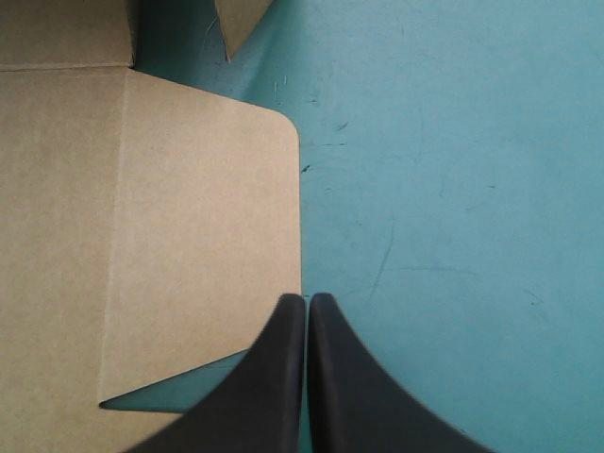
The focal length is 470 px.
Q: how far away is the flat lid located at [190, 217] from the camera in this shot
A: 24.8 cm, roughly.
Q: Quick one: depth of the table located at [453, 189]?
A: Close to 25.5 cm.
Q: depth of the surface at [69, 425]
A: It's roughly 22.2 cm from the lens.
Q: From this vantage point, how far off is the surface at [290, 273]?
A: Estimated at 24.1 cm.
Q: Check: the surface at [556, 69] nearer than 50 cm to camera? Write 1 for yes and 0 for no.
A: 1
